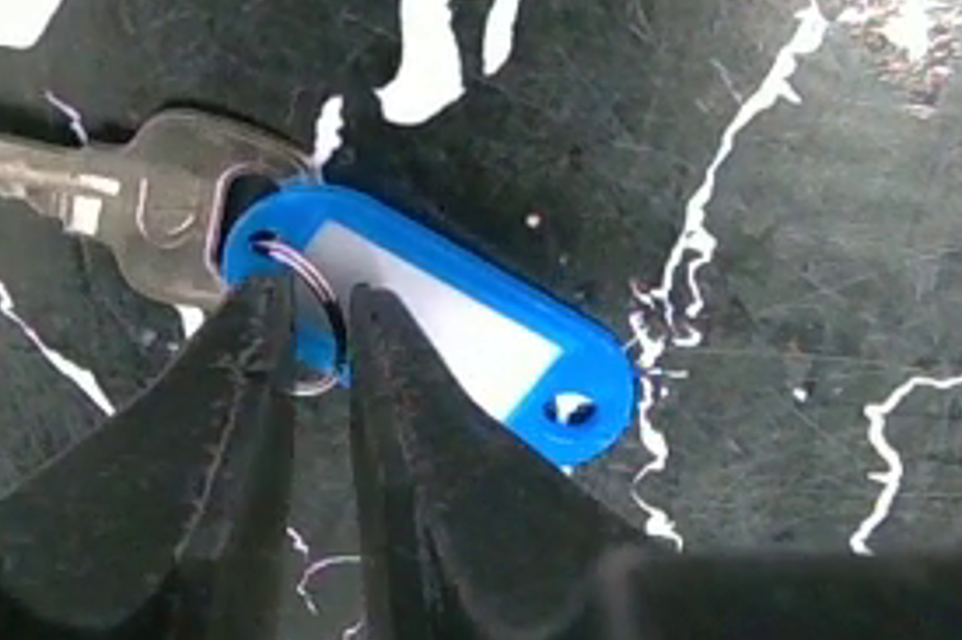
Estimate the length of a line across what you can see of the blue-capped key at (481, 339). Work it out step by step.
Real size ≈ 4.6 cm
Endpoints: (248, 211), (628, 420)
Size in pixels = √((628 − 248)² + (420 − 211)²) = 434 px
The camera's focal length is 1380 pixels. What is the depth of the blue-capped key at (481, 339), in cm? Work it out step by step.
Distance = focal length × real size / size in pixels = 1380 × 4.6 / 434 = 14.6 cm
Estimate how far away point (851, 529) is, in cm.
15.8
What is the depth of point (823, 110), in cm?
13.1
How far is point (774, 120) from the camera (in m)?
0.13
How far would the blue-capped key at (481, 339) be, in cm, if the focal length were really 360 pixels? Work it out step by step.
Distance = focal length × real size / size in pixels = 360 × 4.6 / 434 = 3.8 cm
